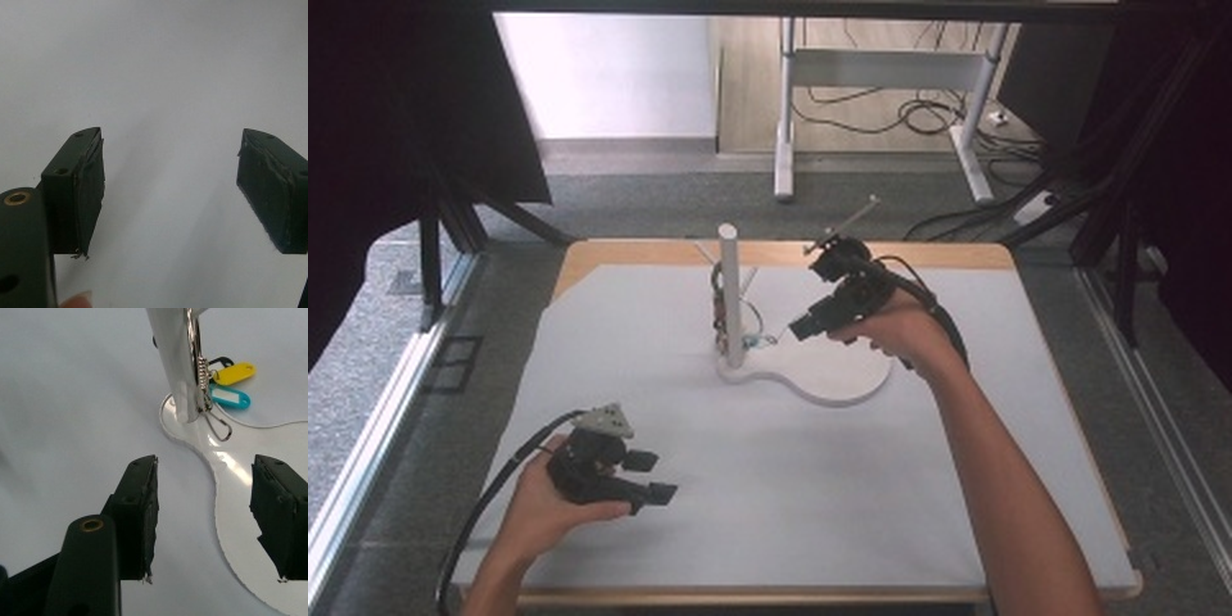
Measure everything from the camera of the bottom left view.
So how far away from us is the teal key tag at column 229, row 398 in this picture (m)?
0.270 metres

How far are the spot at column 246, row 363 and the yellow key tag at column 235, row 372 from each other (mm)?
16 millimetres

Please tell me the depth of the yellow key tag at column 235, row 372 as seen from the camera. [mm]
276 millimetres

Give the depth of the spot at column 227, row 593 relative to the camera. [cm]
23.4 centimetres

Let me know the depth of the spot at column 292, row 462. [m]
0.244 metres

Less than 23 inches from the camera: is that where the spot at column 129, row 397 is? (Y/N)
Y

